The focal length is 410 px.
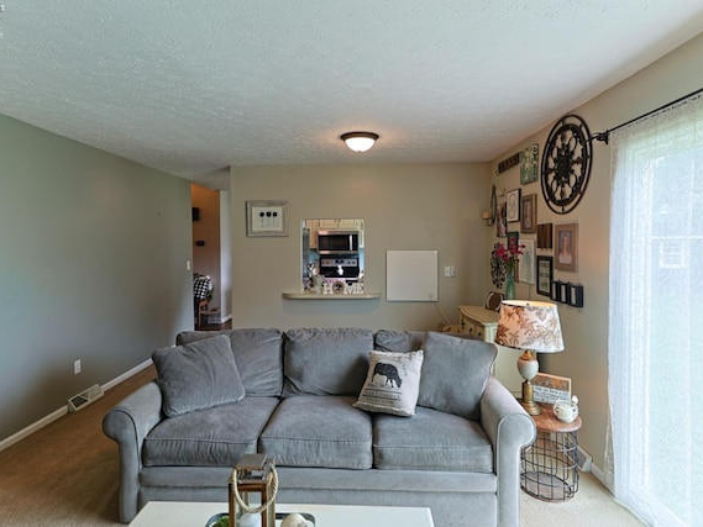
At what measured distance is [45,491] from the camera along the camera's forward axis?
2.45 metres

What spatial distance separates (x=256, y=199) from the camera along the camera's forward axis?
4881mm

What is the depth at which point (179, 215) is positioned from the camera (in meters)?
5.84

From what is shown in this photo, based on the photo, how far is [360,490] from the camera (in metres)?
2.09

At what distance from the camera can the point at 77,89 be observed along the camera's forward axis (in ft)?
8.28

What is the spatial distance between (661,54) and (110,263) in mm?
4728

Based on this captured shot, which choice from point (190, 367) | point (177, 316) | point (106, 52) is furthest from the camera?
point (177, 316)

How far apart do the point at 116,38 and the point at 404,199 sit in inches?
135

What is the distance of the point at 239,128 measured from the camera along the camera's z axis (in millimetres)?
3369

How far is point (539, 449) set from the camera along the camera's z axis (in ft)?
9.66

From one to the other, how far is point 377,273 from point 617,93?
3004 mm

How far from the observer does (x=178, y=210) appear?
5797mm

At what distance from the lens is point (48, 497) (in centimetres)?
239

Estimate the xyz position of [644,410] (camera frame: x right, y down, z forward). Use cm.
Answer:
(152, 76, 212)

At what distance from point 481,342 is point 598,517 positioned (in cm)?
107

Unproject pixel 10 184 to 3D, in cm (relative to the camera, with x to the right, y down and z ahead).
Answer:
(-254, -59, 306)

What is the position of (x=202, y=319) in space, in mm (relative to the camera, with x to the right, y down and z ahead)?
(-2824, 1052, 7751)

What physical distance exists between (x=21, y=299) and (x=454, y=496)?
3373 millimetres

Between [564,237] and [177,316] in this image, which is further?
[177,316]

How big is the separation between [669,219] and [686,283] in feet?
1.05

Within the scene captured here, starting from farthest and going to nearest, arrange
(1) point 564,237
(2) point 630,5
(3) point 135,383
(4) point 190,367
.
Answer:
(3) point 135,383 → (1) point 564,237 → (4) point 190,367 → (2) point 630,5

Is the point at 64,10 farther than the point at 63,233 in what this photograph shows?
No

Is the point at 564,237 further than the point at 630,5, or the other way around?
the point at 564,237
